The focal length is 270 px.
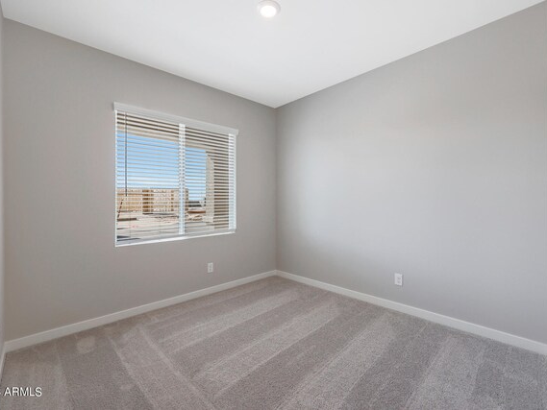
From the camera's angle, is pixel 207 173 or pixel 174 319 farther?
pixel 207 173

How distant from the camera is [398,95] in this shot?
110 inches

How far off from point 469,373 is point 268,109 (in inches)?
148

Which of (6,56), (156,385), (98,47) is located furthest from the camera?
(98,47)

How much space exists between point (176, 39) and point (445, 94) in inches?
100

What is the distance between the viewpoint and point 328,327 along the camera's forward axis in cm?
250

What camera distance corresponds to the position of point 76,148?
2485 mm

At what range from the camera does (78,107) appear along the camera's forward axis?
249 centimetres

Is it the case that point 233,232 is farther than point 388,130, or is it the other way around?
point 233,232

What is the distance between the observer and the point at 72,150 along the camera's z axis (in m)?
2.47

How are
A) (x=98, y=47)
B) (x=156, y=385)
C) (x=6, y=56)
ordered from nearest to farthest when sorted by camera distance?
(x=156, y=385)
(x=6, y=56)
(x=98, y=47)

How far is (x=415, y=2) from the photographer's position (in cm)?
196

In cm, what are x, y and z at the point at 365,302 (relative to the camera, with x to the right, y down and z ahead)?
(107, 114, 307)

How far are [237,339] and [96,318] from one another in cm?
140

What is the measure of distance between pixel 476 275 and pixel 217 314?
8.15 feet

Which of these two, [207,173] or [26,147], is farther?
[207,173]

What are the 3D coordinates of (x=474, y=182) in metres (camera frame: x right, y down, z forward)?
(1.77, -0.19, 2.30)

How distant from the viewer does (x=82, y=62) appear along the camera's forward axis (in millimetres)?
2513

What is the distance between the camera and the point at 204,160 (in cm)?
344

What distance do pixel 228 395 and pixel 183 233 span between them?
6.50 ft

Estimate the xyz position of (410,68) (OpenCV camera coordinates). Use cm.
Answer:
(140, -140, 270)

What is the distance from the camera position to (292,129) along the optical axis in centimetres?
395

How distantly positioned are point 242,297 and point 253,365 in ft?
4.45
